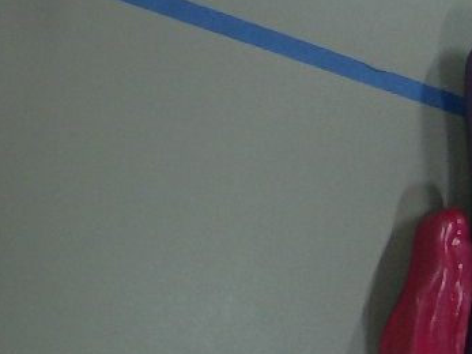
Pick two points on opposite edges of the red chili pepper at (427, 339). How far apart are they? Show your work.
Physical size: about 4.1 cm
Edge pixels: (381, 338), (464, 340)
Apparent size = sqrt((464 - 381)^2 + (340 - 338)^2) = 83 px
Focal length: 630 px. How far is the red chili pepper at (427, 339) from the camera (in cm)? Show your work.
Depth = focal length * physical size / apparent size = 630 * 4.1 / 83 = 31.1 cm
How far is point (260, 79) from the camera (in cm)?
30.6
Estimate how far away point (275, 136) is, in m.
0.313
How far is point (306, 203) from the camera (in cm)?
32.3
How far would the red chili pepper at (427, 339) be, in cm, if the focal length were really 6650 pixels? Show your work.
Depth = focal length * physical size / apparent size = 6650 * 4.1 / 83 = 328.5 cm
